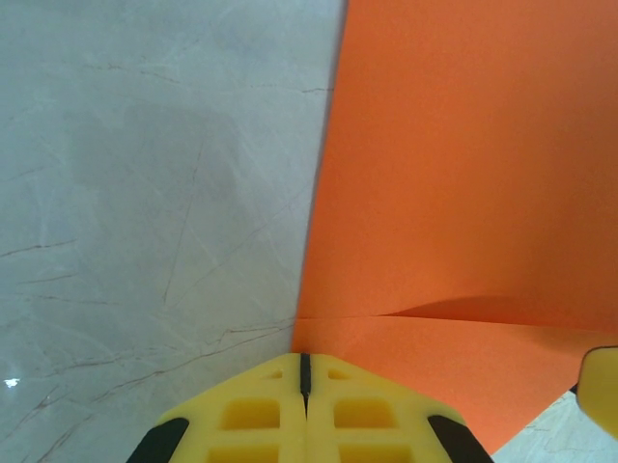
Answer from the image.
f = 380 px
Prompt: Which has more distance from the camera: pixel x=332, y=328 or pixel x=40, y=344?
Response: pixel x=332, y=328

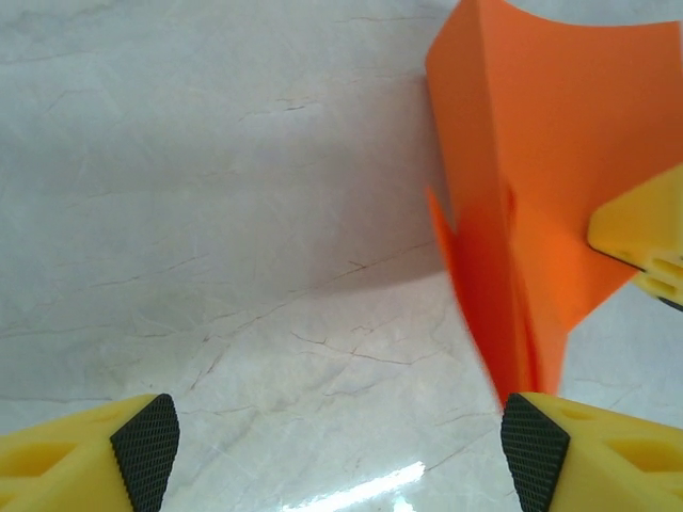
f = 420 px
Prompt: Which has more distance from the camera: pixel x=678, y=235 or pixel x=470, y=495?
Response: pixel x=470, y=495

